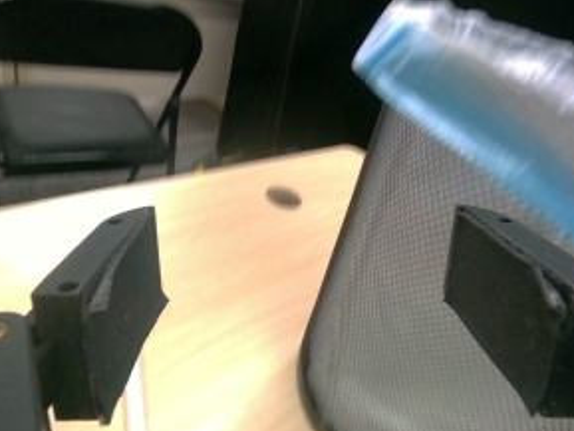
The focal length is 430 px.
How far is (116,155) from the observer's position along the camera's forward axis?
3.378ft

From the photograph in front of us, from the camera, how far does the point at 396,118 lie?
0.220 m

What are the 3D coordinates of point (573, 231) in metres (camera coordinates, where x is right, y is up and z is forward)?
(0.091, -0.005, 0.142)

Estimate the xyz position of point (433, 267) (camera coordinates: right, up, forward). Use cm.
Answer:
(7.1, -2.5, 21.3)

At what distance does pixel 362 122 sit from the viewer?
5.469 ft

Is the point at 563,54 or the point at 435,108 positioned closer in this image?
the point at 435,108

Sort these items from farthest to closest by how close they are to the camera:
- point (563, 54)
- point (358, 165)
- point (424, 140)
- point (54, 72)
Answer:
point (54, 72)
point (358, 165)
point (563, 54)
point (424, 140)

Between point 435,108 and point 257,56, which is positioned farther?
point 257,56

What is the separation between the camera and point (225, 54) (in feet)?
6.421

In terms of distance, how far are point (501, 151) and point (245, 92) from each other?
1.598 m

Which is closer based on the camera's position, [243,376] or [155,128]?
[243,376]

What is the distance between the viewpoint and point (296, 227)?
0.521 m

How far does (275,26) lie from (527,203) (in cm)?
157.2

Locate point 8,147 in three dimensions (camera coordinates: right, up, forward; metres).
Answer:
(-0.607, 0.148, 0.899)

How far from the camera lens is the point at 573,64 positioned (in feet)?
1.045

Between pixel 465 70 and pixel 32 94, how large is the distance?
1.222m

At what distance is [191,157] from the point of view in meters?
1.918

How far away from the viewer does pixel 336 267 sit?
0.963 ft

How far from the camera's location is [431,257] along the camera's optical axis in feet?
0.697

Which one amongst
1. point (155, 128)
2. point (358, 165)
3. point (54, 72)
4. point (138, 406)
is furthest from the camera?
point (54, 72)

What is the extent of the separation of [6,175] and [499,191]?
101.8 centimetres

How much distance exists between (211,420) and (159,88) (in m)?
1.692

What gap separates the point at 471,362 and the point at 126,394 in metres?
0.222
